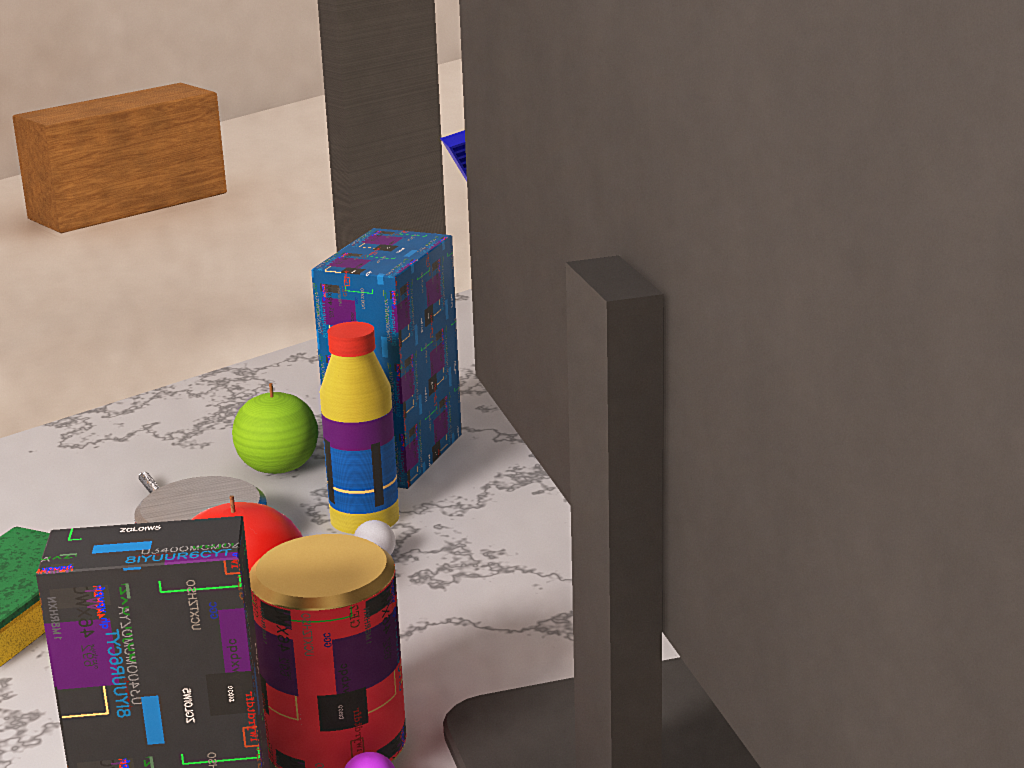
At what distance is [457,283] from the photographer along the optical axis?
3386mm

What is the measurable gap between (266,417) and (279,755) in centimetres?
35.7

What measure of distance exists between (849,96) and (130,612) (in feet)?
1.329

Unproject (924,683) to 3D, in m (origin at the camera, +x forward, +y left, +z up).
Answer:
(0.517, -0.128, -0.093)

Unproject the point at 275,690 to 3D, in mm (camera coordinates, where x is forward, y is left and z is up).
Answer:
(835, 119, -154)

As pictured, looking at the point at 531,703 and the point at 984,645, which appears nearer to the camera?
the point at 984,645

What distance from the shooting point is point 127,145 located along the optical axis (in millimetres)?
3839

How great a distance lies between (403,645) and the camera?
38.30 inches

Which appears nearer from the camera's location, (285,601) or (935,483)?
(935,483)

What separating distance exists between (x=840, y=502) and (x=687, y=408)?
0.455 feet

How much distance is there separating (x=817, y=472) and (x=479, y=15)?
1.442 feet

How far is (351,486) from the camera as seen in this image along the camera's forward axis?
1090mm

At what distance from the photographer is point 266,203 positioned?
13.007ft

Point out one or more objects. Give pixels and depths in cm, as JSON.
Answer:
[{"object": "box", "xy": [405, 332], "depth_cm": 112.8}, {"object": "can", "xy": [328, 651], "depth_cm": 81.6}]

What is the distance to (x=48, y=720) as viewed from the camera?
2.994 ft

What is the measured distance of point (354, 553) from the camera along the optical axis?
84.8 centimetres

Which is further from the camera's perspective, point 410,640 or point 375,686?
point 410,640

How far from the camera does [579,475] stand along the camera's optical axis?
761 millimetres
